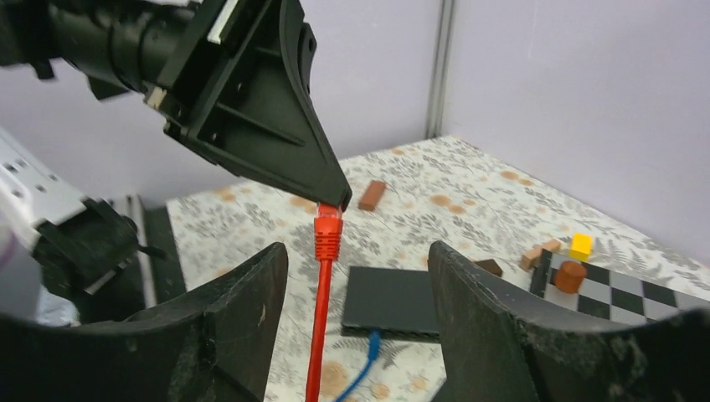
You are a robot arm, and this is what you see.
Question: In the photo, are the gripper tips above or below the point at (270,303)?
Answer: above

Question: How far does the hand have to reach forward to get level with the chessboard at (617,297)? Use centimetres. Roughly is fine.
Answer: 12

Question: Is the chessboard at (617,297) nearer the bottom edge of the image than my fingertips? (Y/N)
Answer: Y

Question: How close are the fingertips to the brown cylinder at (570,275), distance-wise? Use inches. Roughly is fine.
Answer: 16

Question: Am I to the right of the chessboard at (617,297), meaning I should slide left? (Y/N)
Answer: N

